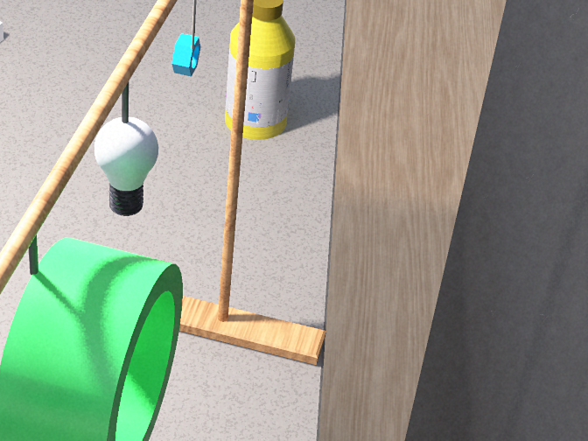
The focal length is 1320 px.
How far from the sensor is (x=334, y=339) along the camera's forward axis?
227.3cm

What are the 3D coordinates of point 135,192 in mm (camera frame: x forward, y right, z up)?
(637, -77, 14)

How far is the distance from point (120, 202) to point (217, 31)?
28.60 inches

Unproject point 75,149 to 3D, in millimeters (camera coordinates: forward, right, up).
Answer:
(546, -91, 30)

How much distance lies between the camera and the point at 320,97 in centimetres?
127.4

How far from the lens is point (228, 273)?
0.991 m

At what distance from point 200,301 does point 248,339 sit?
5.3 cm

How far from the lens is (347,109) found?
9.071ft

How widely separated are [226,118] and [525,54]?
0.302 meters

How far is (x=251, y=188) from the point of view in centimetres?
116.5

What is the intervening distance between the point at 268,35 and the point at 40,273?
0.650 m

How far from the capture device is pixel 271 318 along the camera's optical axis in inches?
40.64

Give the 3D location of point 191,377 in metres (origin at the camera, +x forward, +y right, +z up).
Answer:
(0.996, -0.078, -0.119)

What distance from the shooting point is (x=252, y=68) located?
45.84 inches

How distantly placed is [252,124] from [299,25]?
200 millimetres

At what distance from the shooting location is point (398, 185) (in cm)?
259.7

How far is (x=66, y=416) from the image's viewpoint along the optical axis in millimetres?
518
